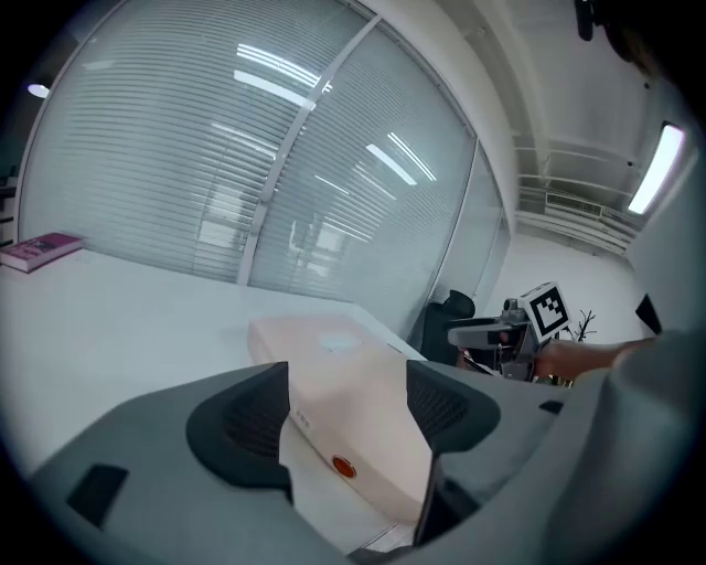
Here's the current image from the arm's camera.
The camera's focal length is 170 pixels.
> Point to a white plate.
There isn't a white plate in this view.
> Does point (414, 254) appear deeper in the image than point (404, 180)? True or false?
true
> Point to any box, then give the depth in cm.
(343, 387), 18.7 cm
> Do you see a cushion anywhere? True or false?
false
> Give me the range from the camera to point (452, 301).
Roughly 107.3 cm.
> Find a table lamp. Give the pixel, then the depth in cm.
I'd need a view that shows the table lamp, and this one doesn't.
